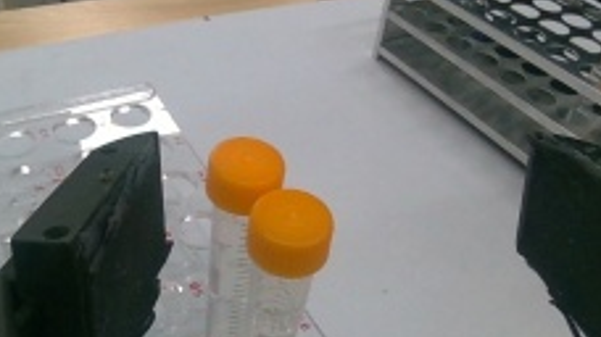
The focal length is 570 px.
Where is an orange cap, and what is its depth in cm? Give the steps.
Pixel: (291, 214)
Edge pixels: (291, 190), (291, 277)
Apparent size = 277 - 190 = 87 px
True size ~ 2.2 cm
Distance = focal length * true size / apparent size = 570 * 2.2 / 87 = 14.4 cm
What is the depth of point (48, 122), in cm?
23.5
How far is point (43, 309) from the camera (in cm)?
7.0
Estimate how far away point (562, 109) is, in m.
0.33
